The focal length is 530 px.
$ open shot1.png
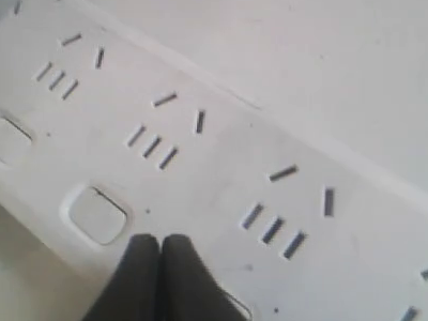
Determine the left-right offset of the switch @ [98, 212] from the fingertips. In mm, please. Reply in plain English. Maybe 13 millimetres to the left.
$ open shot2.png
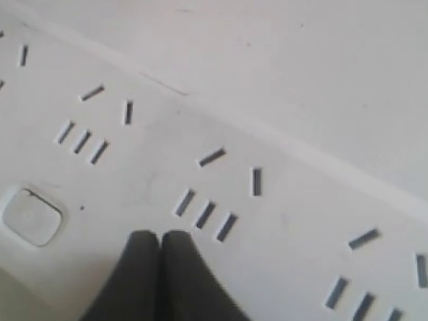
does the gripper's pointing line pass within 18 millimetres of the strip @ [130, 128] No.
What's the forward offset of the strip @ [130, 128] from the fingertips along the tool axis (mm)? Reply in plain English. Close to 30 millimetres.
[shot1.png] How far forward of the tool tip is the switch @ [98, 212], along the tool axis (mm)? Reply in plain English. 24 millimetres in the pointing direction.
